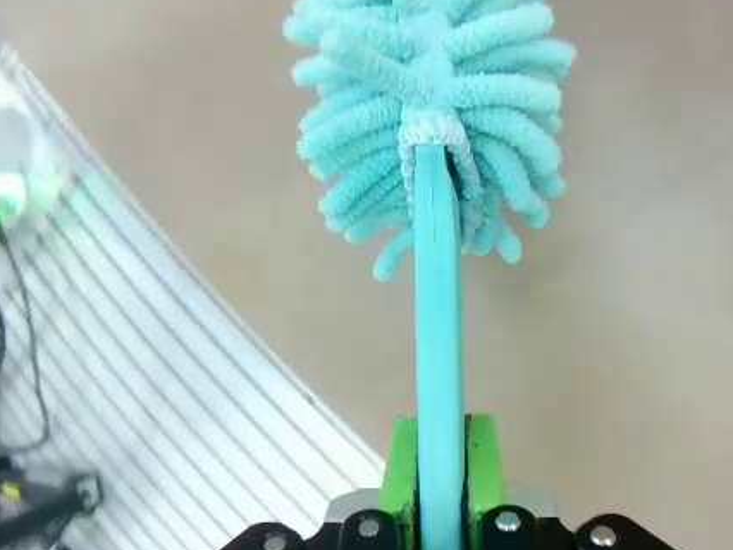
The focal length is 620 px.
the surface at (219, 267) vs the surface at (97, 399), which is further away
Tell me briefly.

The more distant is the surface at (97, 399).

How much distance separates the camera from the surface at (334, 117)? A rough figure will do. Tell me briefly.

Approximately 13 cm.

Guess how far the surface at (673, 353) is from the lens. A rough figure will do. Tell me briefly.

That's 34 cm.

Who's closer to the camera, the surface at (283, 396) or the surface at (692, 222)? Tell me briefly.

That's the surface at (692, 222).

Where along the depth axis is the surface at (604, 55), counting from the camera? A rough figure will do. Tell me briefly.

Approximately 34 cm.

Report the point-to-point distance between the surface at (673, 353) and the surface at (97, 399). A rough figure will do. Tell me briefly.

approx 58 cm

